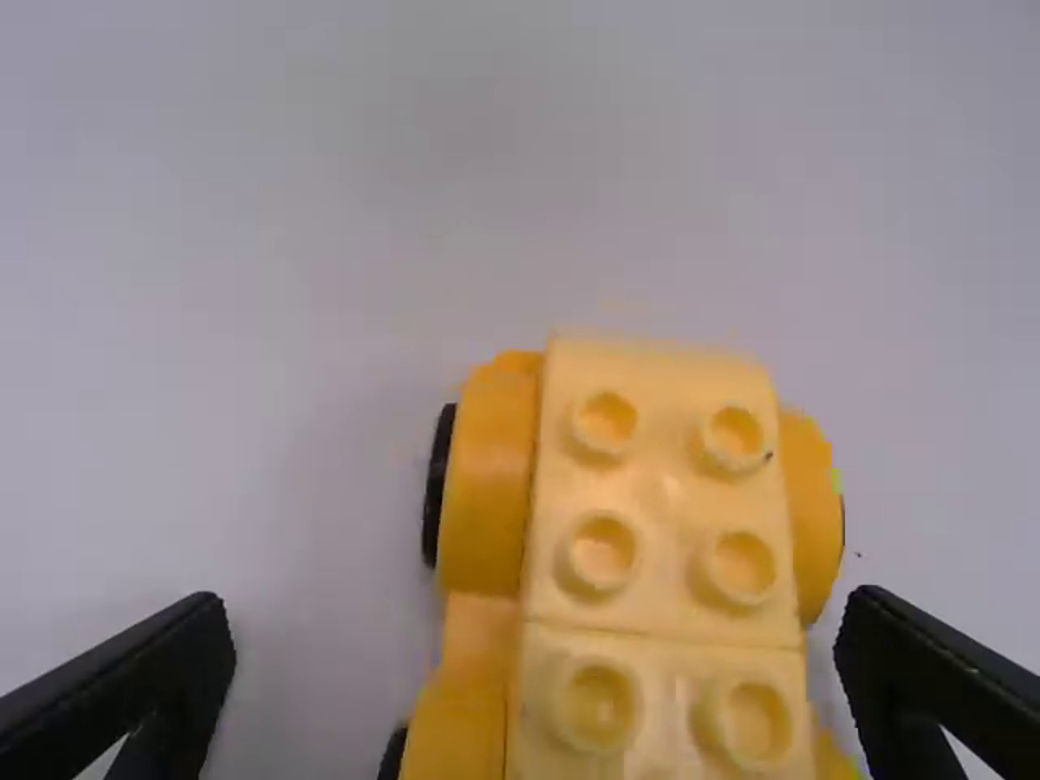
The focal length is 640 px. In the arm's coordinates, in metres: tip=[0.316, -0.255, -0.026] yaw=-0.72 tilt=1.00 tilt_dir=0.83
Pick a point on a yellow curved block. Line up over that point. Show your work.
Yellow curved block: pixel (485, 504)
Going straight down, the gripper lands at: (537, 626)
Offset right in the image: about -0.008 m
Offset up in the image: about 0.010 m
Image right, in the arm's axes = (cos(yaw), sin(yaw)) = (cos(-0.72), sin(-0.72)) = (0.752, -0.659)
Image up, in the arm's axes = (-sin(yaw), cos(yaw)) = (0.659, 0.752)
Move = offset right * image right + offset up * image up = -0.008 * (0.752, -0.659) + 0.010 * (0.659, 0.752) = (0.001, 0.013) m
New position = tip + move = (0.316, -0.255) + (0.001, 0.013) = (0.317, -0.242) m
Length of the move = sqrt(0.001^2 + 0.013^2) = 0.013 m
Lined up already (within 0.02 m)? 0.013 < 0.02, so yes
